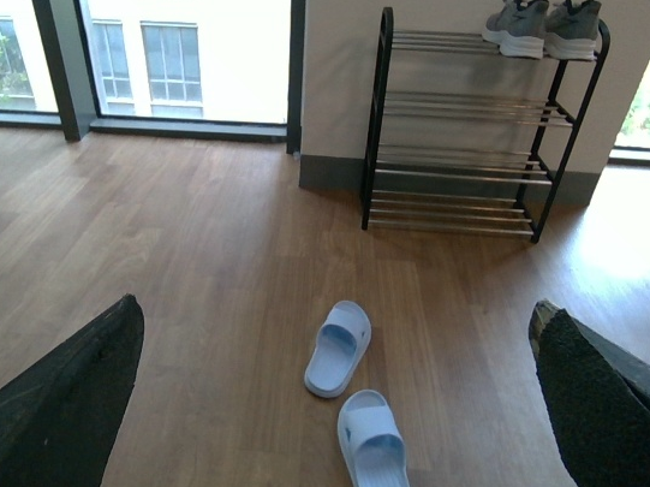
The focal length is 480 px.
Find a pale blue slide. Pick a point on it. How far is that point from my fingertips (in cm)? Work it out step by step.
Where the fingertips would meet: pixel (332, 312), depth ≈ 10.2 cm
Pale blue slide: pixel (371, 445), depth ≈ 66.8 cm
Forward = object depth − fingertip depth = 66.8 − 10.2 = 56.6 cm
Right of the fingertips ≈ 10.5 cm
Down from the fingertips ≈ 30.7 cm
Distance = √(forward² + right² + down²) = √(56.6² + 10.5² + 30.7²) = 65.2 cm
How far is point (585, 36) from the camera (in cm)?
92.7
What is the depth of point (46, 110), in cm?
190.8
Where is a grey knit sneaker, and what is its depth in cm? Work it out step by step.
Pixel: (570, 24)
Edge pixels: (573, 4), (573, 59)
Size in pixels = 59 − 4 = 55 px
True size ≈ 10.5 cm
Distance = focal length × true size ÷ size in pixels = 480 × 10.5 ÷ 55 = 91.6 cm
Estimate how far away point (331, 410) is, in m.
0.76
